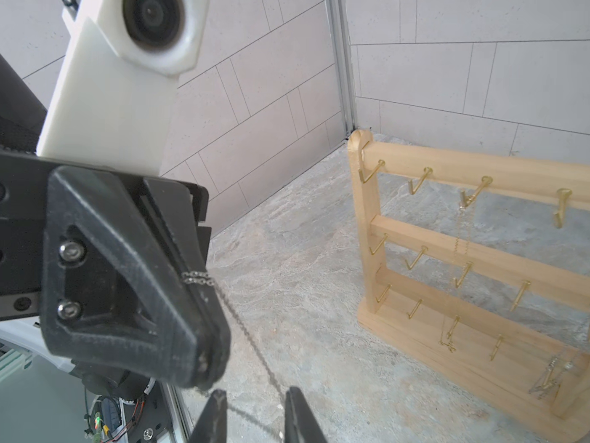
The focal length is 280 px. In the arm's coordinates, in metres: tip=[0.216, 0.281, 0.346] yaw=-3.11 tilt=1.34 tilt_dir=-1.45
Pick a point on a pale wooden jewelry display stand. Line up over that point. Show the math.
Pale wooden jewelry display stand: at (562, 415)
Spot straight below the gripper: (256, 400)
Offset right in the picture ~ 0.222 m
Offset up in the picture ~ 0.072 m (measured parallel to the ground, though from here the point appears below the landing spot)
Picture right, in the arm's axes = (cos(yaw), sin(yaw)) = (cos(-3.11), sin(-3.11)) = (-1.000, -0.032)
Picture up, in the arm's axes = (-sin(yaw), cos(yaw)) = (0.032, -1.000)
Move = offset right * picture right + offset up * picture up = 0.222 * (-1.000, -0.032) + 0.072 * (0.032, -1.000) = (-0.220, -0.079) m
New position = tip + move = (0.216, 0.281) + (-0.220, -0.079) = (-0.004, 0.202) m
Distance to move = sqrt((-0.220)**2 + (-0.079)**2) = 0.234 m
Already lined up (within 0.02 m)? 0.234 >= 0.02, so no
